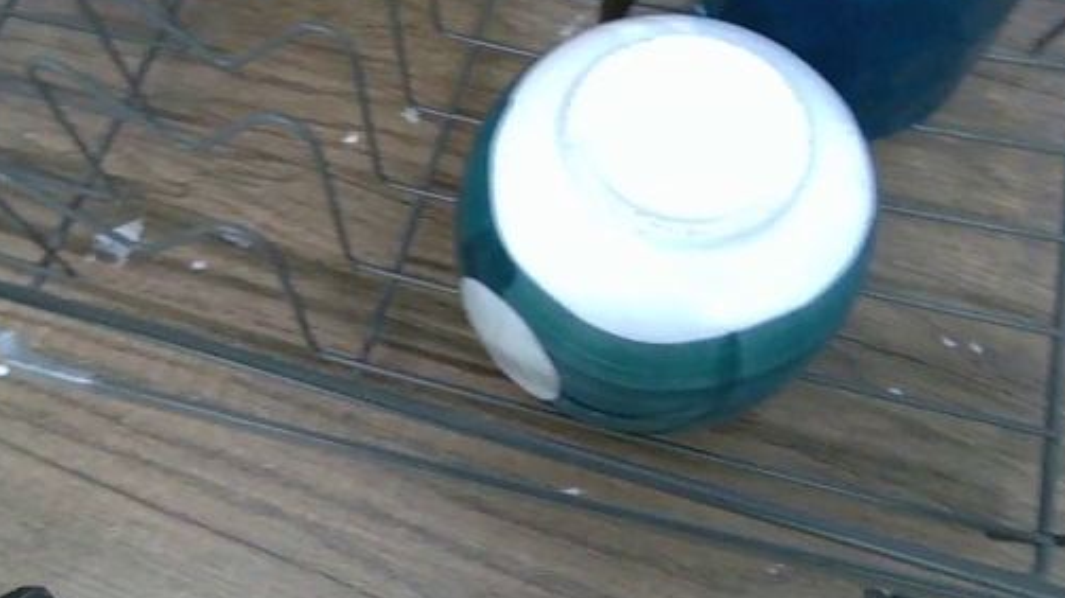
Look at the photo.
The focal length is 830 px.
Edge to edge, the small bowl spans 0.100 m.
